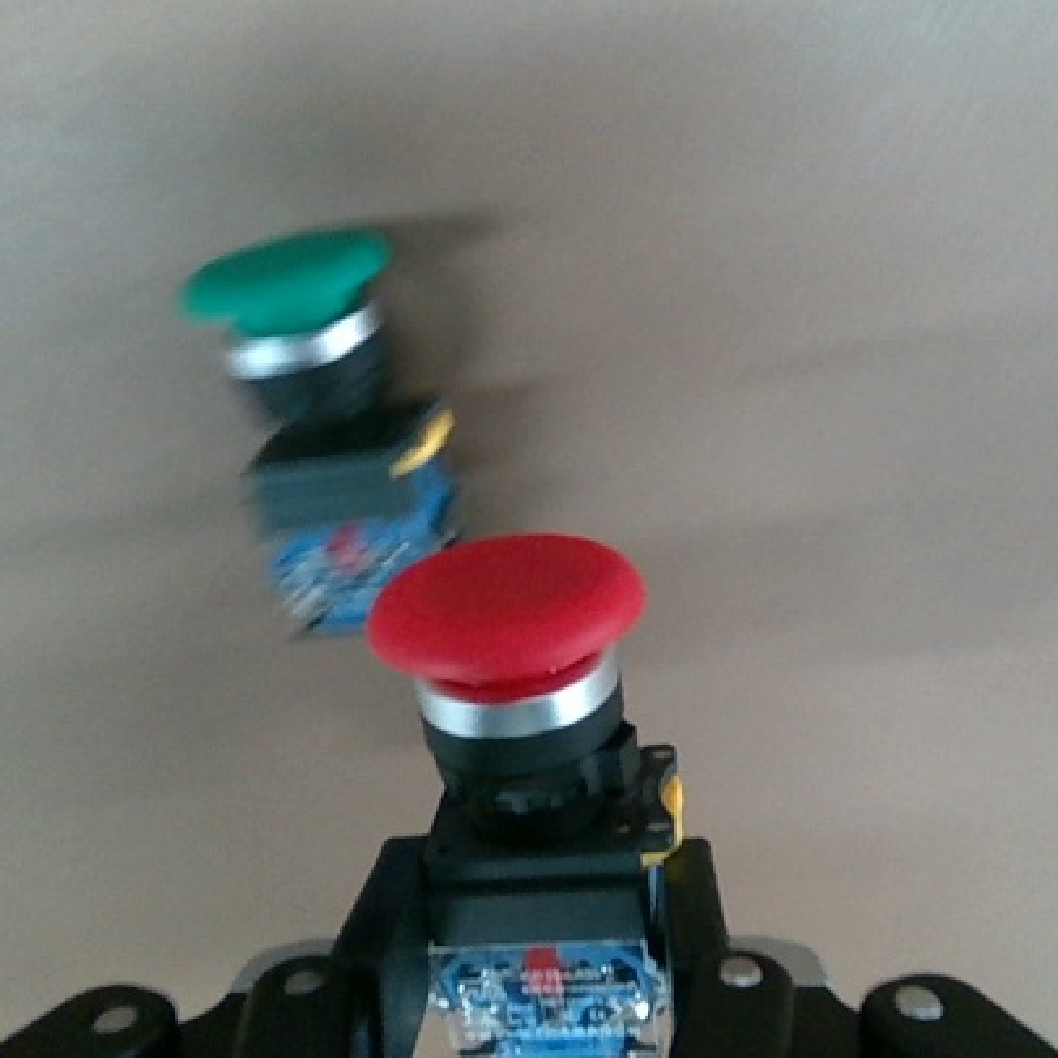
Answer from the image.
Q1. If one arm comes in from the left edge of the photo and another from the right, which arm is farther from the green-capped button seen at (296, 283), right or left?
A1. Right.

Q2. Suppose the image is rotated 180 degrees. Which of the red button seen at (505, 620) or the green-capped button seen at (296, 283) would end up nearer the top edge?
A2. The red button.

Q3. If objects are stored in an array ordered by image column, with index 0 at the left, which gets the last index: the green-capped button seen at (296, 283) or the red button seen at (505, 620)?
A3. The red button.

